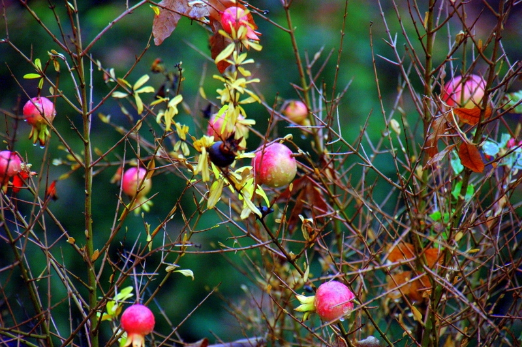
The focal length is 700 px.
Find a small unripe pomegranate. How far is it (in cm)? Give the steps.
Location: (39, 118)
Opposite edges: (38, 96), (40, 145)
Size in pixels = √((40 - 38)² + (145 - 96)²) = 49 px
Real size ≈ 5.0 cm
Distance from the camera = focal length · real size / size in pixels = 700 · 5.0 / 49 = 71.4 cm
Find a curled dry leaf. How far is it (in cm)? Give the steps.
Location: (305, 201)
Opposite edges: (291, 233), (308, 176)
Size in pixels = √((308 - 291)² + (233 - 176)²) = 59 px
Real size ≈ 7.1 cm
Distance from the camera = focal length · real size / size in pixels = 700 · 7.1 / 59 = 84.2 cm
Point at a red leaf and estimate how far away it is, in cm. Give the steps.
Location: (472, 114)
Opposite edges: (455, 114), (491, 114)
Size in pixels = 491 - 455 = 36 px
Real size ≈ 3.4 cm
Distance from the camera = focal length · real size / size in pixels = 700 · 3.4 / 36 = 66.1 cm
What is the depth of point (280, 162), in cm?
69.0
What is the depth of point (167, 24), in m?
0.698
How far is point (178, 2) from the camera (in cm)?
69.2
